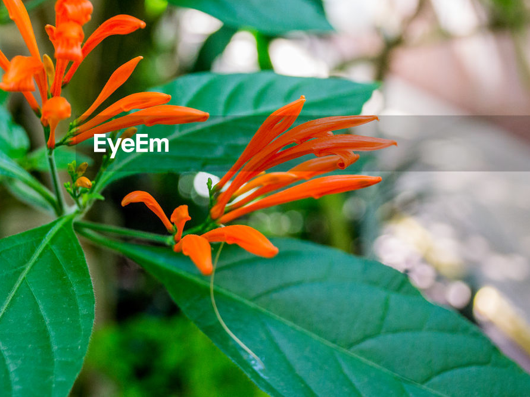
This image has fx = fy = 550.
Which one is more in the foreground, the orange flower bud located at <145, 119> or the green leaf located at <234, 117>?
The orange flower bud
Any idea how wide the orange flower bud located at <145, 119> is?
0.3cm
How far away does the cluster of orange flowers located at <67, 63> sit from the point where this was shot?
9.9cm
Let me know the length of the orange flower tube located at <305, 192>.
3.0cm
distance from camera to the orange flower tube located at <305, 192>?
9.9cm
Let me know the length of the orange flower bud located at <145, 119>.
2.6cm
Compute the real length of the orange tubular flower located at <290, 149>.
3.6cm
